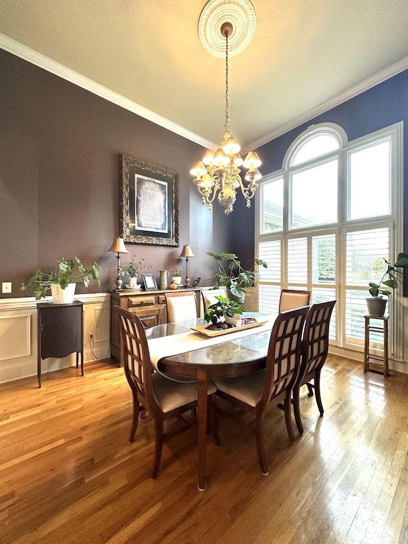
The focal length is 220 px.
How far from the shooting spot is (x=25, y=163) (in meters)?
2.66

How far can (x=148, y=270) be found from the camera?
365 centimetres

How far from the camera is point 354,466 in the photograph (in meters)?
1.46

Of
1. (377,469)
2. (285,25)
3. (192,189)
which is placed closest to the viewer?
(377,469)

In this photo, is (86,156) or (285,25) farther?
(86,156)

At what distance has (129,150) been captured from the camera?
3465mm

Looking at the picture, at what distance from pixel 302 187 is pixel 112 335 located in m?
3.91

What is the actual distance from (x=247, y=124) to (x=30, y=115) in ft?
10.6

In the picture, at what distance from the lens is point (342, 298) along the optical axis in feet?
10.8

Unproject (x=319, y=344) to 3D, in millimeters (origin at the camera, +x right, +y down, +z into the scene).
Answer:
(987, 615, 1905)

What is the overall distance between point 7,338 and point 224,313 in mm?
2523

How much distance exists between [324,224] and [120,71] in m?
3.55

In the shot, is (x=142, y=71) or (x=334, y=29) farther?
(x=142, y=71)

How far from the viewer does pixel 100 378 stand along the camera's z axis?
2658 millimetres

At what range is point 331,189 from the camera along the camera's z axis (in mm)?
3494

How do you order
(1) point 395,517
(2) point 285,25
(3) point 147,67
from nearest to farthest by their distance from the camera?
(1) point 395,517, (2) point 285,25, (3) point 147,67

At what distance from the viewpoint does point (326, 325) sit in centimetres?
194

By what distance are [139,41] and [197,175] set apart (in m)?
1.73

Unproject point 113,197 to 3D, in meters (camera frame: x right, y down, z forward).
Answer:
(-1.34, -1.11, 3.33)

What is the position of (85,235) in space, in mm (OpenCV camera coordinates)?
(-1638, -501, 3076)

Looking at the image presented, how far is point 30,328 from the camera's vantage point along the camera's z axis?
2686mm

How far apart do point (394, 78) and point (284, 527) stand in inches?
182

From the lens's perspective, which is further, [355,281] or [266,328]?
[355,281]
